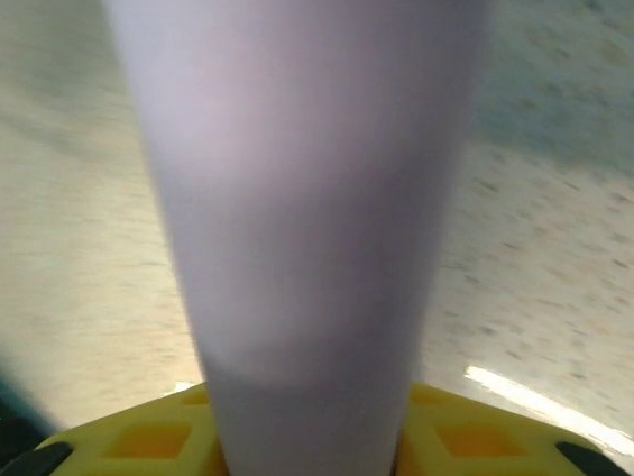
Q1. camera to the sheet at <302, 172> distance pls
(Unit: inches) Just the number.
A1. 1.6

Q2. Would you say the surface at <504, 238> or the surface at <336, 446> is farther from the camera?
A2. surface at <504, 238>

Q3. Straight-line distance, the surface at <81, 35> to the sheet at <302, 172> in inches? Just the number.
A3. 10.8

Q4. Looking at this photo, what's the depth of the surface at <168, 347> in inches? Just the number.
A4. 10.4

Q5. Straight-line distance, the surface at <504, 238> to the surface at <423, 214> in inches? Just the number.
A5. 5.0

